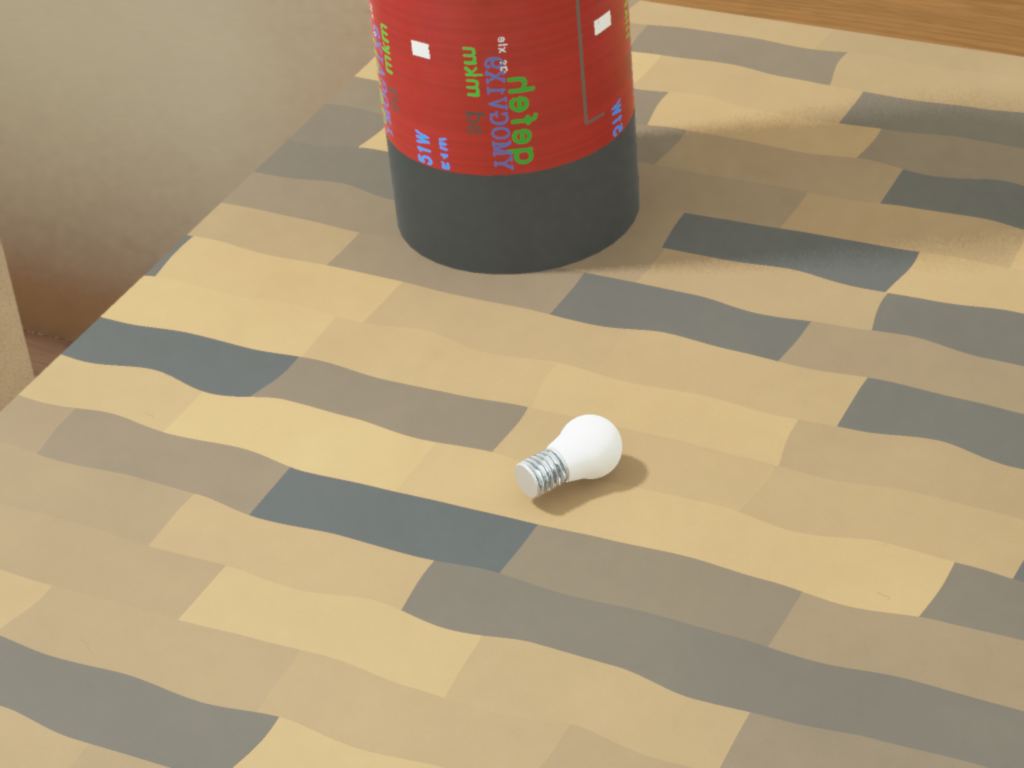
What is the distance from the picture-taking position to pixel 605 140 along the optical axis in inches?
32.15

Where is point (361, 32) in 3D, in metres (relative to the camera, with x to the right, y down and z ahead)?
(-0.128, -0.298, 2.036)

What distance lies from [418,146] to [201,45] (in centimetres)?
135.2

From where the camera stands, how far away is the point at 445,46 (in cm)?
78.3

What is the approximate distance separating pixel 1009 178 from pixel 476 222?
193 mm

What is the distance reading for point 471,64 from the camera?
30.86 inches

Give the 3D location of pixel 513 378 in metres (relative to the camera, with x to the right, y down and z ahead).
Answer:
(0.000, -0.002, 0.780)

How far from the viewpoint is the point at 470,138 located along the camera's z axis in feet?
2.628

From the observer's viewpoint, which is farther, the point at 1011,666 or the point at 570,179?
the point at 570,179

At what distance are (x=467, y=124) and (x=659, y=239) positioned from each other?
0.087 metres

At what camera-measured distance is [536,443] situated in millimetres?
751

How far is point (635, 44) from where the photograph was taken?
3.148ft

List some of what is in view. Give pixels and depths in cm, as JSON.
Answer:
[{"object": "bulb", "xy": [572, 456], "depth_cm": 72.1}]

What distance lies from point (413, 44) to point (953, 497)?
232 mm

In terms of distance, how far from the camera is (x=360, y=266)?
33.18 inches

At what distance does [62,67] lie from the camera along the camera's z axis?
222.0 cm

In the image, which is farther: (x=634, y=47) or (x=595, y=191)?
(x=634, y=47)

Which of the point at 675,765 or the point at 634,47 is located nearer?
the point at 675,765
